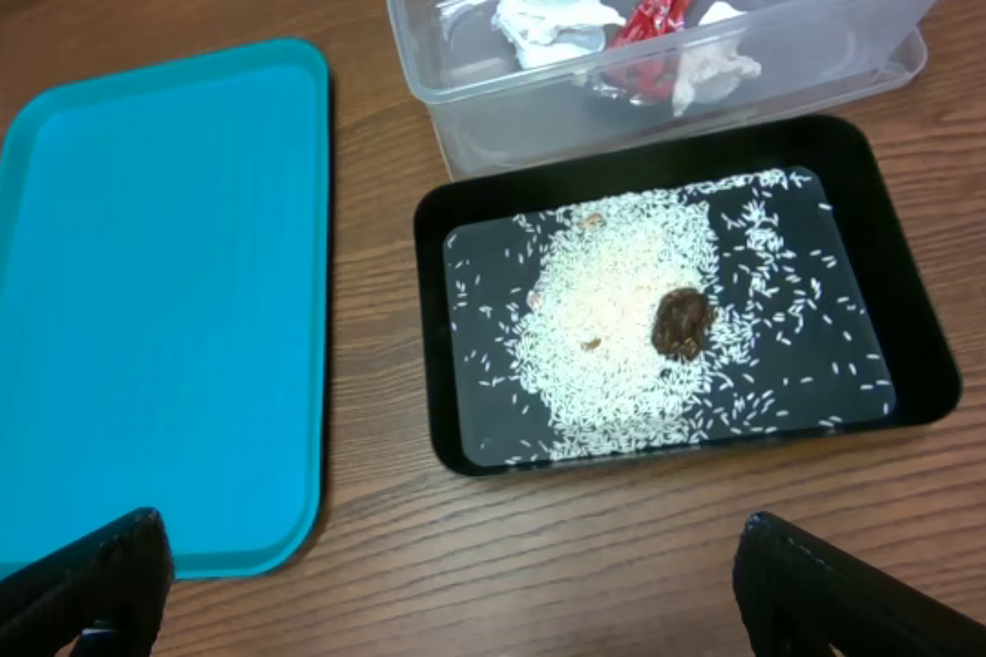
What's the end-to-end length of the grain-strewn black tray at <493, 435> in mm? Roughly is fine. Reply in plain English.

At its longest, the grain-strewn black tray at <493, 435> measures roughly 275 mm.

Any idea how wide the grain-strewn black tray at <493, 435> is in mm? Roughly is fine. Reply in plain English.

In reality, the grain-strewn black tray at <493, 435> is 187 mm wide.

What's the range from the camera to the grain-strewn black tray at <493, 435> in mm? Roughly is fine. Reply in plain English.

Looking through the camera, the grain-strewn black tray at <493, 435> is about 368 mm away.

